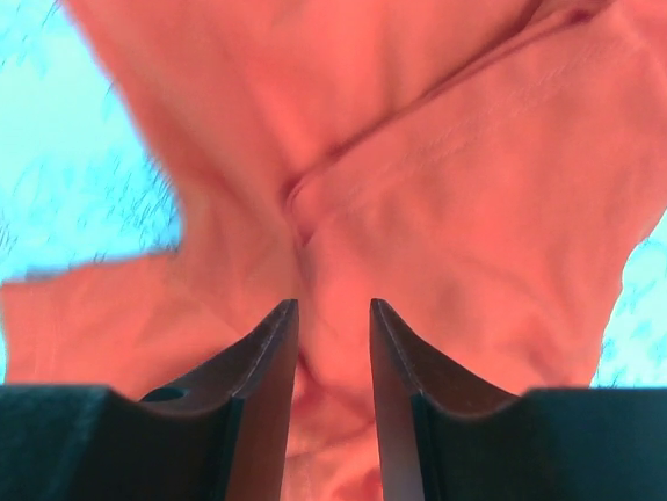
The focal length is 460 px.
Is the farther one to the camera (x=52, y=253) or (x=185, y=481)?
(x=52, y=253)

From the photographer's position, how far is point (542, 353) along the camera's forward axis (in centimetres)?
19.2

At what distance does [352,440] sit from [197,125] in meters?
0.14

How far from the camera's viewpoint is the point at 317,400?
19.8cm

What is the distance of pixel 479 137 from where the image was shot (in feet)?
0.54

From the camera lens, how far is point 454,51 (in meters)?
0.16

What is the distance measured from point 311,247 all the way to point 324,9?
0.285 feet

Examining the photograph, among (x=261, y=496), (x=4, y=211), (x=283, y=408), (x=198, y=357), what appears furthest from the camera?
(x=198, y=357)

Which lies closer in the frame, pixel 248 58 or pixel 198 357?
pixel 248 58

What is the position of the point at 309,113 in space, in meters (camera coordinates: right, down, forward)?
(-0.009, -0.052, 0.171)

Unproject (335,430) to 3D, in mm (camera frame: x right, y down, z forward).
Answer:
(1, 76, 191)

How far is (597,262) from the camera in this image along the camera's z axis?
183 millimetres

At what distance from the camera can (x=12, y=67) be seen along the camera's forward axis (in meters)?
0.16

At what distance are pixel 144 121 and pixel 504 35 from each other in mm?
134

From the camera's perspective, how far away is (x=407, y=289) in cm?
18.2

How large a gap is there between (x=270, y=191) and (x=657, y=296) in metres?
0.19

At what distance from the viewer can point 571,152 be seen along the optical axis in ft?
0.54

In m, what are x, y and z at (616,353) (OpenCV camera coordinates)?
(0.142, 0.052, 0.226)

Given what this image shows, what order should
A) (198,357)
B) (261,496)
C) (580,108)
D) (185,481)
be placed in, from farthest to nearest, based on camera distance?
1. (198,357)
2. (580,108)
3. (261,496)
4. (185,481)

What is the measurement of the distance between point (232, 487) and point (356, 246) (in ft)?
0.41

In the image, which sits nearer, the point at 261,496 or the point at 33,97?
the point at 261,496

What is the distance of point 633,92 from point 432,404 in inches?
5.71

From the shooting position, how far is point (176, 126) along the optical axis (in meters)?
0.17
